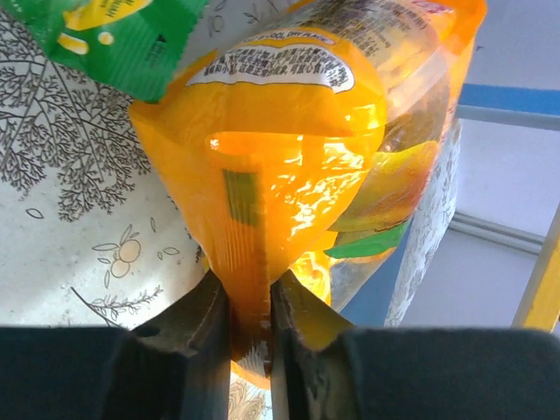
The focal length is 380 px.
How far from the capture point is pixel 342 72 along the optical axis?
96mm

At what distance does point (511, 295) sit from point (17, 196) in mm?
755

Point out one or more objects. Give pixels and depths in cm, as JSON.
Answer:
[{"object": "orange candy bag", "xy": [297, 115], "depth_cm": 8.9}, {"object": "green candy bag", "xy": [113, 35], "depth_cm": 9.5}]

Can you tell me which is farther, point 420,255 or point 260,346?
point 420,255

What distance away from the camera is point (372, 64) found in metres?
0.106

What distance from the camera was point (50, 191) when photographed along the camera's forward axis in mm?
114

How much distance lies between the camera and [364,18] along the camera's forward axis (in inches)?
4.68

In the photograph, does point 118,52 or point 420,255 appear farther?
point 420,255

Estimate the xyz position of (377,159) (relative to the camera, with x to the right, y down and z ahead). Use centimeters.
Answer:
(3.0, -1.5, 11.8)

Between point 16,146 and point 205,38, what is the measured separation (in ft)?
0.264

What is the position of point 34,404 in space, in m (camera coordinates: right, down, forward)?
(-0.019, 0.015, 0.028)

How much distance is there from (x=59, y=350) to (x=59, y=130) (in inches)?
3.96

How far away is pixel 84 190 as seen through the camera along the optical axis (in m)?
0.123

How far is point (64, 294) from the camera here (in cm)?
12.8

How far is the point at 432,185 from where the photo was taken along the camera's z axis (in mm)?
516

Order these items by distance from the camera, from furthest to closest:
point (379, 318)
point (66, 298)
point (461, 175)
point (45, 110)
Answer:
point (461, 175) → point (379, 318) → point (66, 298) → point (45, 110)

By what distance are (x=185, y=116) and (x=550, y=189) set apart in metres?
0.679

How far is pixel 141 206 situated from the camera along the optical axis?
0.144 meters
